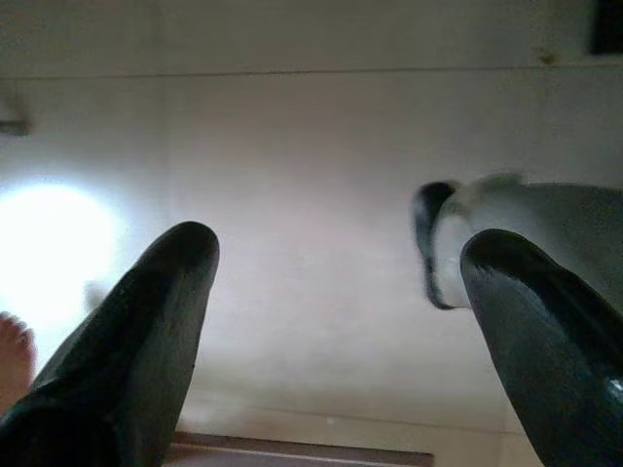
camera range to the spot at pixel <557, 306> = 6.8 centimeters
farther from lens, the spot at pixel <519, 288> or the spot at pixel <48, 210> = The spot at pixel <48, 210>
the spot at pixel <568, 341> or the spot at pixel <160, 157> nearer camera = The spot at pixel <568, 341>
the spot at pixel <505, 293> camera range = 8.1 centimeters
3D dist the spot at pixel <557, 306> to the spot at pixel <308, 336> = 64.1 centimeters
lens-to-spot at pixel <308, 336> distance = 68.4 centimeters
